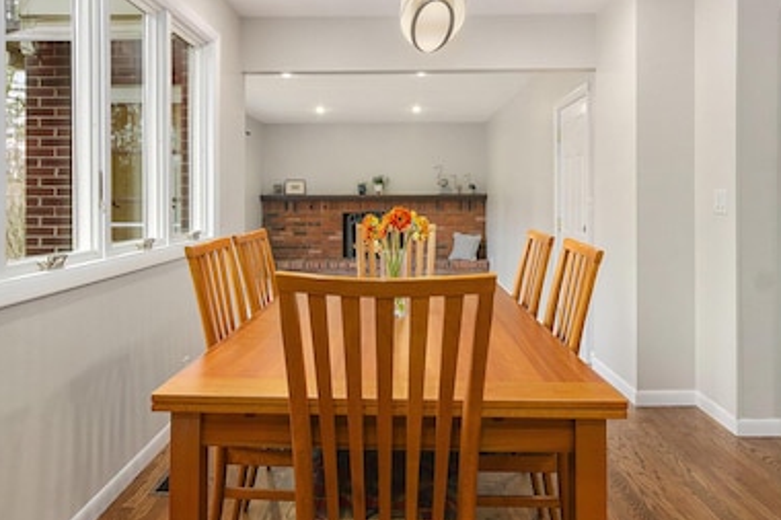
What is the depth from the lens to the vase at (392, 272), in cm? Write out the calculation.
Opposite edges: (393, 249), (396, 317)
True size across the view ≈ 24.4 cm
Size in pixels = √((396 − 393)² + (317 − 249)²) = 68 px
Focal length ≈ 610 px
Distance = focal length × true size / size in pixels = 610 × 24.4 / 68 = 218.9 cm
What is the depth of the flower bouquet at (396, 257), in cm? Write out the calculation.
Opposite edges: (400, 206), (400, 318)
True size across the view ≈ 39.8 cm
Size in pixels = 318 − 206 = 112 px
Distance = focal length × true size / size in pixels = 610 × 39.8 / 112 = 216.8 cm
